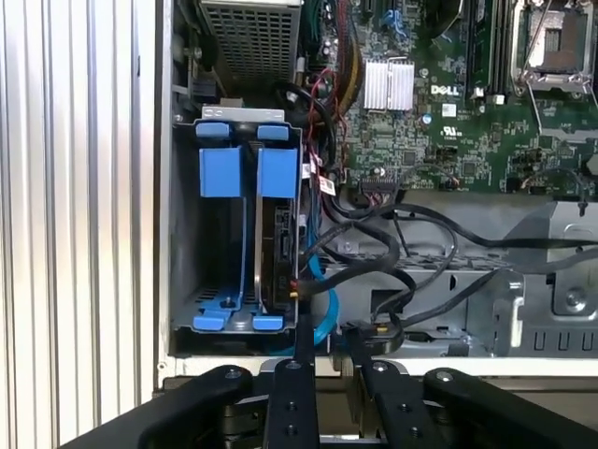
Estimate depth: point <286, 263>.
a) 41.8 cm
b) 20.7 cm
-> b)
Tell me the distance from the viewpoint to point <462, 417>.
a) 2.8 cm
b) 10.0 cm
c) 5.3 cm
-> b)
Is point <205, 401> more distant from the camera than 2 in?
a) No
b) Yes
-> b)
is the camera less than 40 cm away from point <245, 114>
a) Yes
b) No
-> a)
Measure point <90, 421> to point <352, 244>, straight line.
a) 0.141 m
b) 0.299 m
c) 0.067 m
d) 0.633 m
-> b)
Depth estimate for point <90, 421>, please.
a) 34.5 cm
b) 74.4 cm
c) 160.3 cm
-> a)
